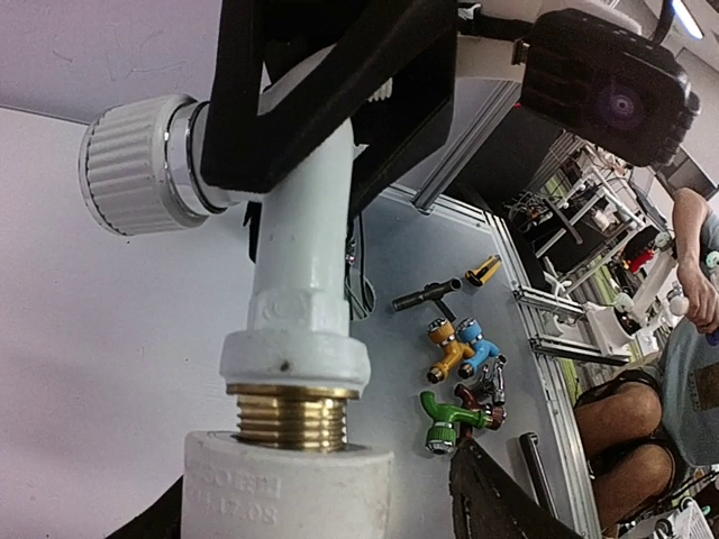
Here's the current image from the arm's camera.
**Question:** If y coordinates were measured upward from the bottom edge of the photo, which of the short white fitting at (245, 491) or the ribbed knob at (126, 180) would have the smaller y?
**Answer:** the short white fitting

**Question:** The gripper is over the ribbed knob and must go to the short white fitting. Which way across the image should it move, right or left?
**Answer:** right

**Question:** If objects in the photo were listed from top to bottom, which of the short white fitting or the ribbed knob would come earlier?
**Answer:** the ribbed knob

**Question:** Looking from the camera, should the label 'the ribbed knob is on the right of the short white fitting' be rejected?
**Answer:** yes

